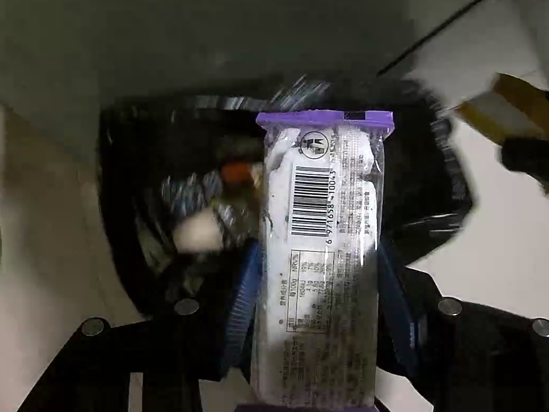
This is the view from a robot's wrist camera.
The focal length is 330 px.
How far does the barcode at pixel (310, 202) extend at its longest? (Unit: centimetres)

2.4 centimetres.

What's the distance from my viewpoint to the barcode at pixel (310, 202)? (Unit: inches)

4.3 inches.

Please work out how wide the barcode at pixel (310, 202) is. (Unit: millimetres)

12 millimetres.

